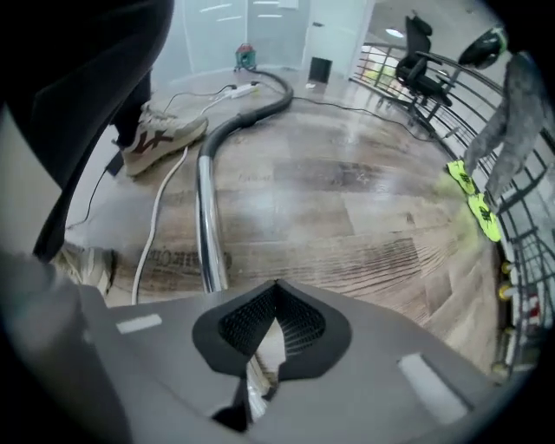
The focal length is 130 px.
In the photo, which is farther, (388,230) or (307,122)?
(307,122)

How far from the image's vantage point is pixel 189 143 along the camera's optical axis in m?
0.296

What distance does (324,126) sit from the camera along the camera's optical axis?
0.387 m

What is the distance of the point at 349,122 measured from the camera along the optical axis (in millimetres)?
436

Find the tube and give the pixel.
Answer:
(207, 225)

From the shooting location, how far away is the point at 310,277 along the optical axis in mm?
175

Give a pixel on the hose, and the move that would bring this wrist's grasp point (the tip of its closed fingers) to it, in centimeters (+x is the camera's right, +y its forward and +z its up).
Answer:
(251,114), offset (-7.4, 22.5, 36.7)

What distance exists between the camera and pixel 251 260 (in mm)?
181

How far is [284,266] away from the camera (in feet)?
0.591

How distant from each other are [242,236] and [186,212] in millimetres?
116

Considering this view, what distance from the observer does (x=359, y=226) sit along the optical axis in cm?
21.7

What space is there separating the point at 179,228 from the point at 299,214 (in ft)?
0.681

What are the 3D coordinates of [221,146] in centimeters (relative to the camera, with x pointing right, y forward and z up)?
(-14.7, 30.2, 18.7)

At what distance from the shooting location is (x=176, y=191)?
230mm

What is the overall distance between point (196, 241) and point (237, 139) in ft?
0.928

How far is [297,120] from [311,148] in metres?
0.179

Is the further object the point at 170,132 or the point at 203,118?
the point at 203,118

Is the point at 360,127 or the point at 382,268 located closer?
the point at 382,268

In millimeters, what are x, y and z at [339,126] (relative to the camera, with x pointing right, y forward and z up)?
(228, 401, 339)
